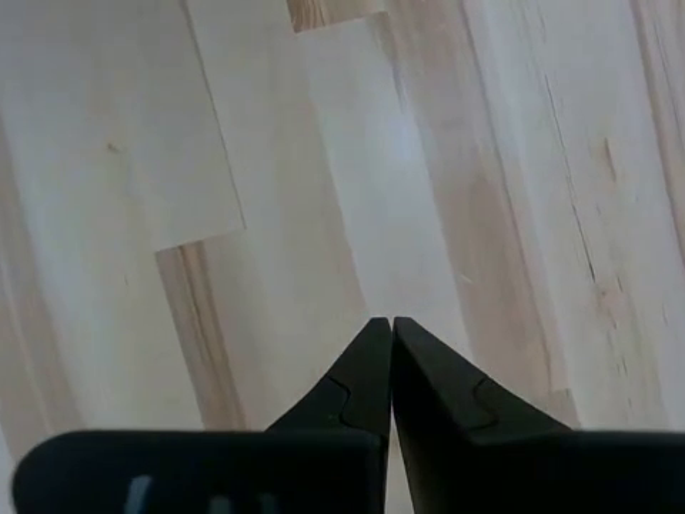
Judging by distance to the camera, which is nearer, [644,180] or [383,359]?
[383,359]

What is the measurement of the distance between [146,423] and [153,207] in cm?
10.0

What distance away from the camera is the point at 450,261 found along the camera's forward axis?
215mm

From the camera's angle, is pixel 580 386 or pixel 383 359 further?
pixel 580 386

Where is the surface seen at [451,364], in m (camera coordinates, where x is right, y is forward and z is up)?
(0.019, 0.079, -0.018)

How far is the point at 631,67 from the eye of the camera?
0.214 meters

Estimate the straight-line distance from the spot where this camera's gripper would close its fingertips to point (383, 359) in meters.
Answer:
0.028

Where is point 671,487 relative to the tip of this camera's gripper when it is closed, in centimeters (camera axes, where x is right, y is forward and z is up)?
(1.3, -7.4, 0.1)

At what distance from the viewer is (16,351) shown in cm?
21.3

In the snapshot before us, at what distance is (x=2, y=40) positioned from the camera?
0.207 metres

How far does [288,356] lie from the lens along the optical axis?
215 millimetres

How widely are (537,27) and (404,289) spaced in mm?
135

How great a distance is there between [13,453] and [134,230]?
0.118m

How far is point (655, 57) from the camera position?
214mm

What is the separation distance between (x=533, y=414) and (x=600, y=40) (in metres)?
0.215

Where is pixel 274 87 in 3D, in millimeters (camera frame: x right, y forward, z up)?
(-31, 211, 76)

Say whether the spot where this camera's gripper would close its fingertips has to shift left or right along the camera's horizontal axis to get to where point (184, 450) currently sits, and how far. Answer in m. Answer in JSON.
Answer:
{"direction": "left", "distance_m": 0.024}

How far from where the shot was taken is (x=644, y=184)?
0.709 feet

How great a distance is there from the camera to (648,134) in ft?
0.706

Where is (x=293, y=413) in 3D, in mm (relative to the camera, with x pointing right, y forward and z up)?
(-7, 64, -22)

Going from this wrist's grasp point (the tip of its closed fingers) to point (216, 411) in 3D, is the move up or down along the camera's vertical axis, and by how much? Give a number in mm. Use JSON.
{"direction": "down", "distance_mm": 53}

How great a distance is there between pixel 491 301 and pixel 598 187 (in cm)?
7.4

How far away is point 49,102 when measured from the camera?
209mm

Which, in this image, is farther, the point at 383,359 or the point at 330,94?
the point at 330,94

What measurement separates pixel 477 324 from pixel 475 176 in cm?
6.9
